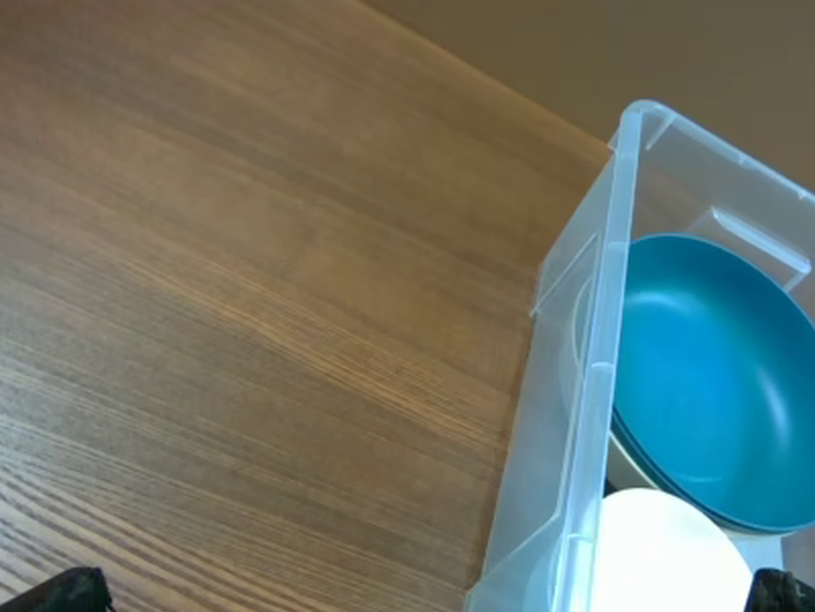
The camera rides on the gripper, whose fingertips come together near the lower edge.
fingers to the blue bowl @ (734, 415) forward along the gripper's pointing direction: 32.6 cm
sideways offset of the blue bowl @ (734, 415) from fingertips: 21.1 cm right
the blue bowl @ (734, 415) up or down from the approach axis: down
